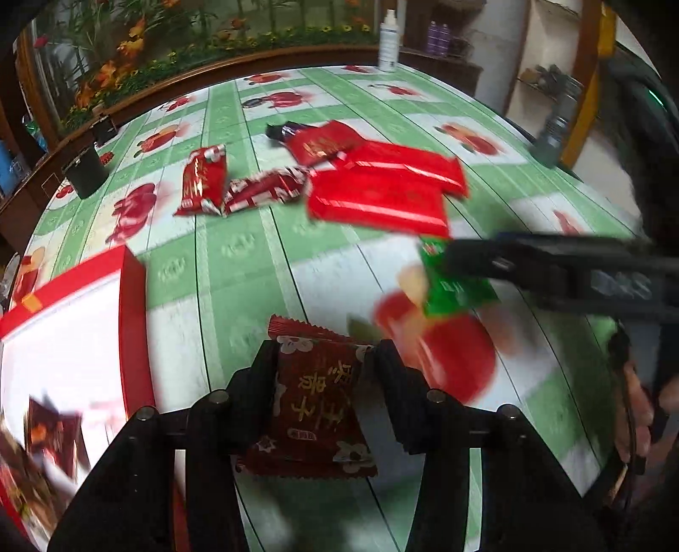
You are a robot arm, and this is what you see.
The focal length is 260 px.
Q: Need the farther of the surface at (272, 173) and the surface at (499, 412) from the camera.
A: The farther one is the surface at (272, 173).
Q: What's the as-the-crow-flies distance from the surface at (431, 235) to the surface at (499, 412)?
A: It comes to 12.3 centimeters.
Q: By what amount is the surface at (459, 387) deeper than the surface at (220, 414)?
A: Something like 4.7 centimeters.
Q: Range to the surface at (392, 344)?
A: About 10.7 centimeters.
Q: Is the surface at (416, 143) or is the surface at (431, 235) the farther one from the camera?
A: The surface at (416, 143).
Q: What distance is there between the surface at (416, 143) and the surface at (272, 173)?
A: 17.1 centimeters or so.
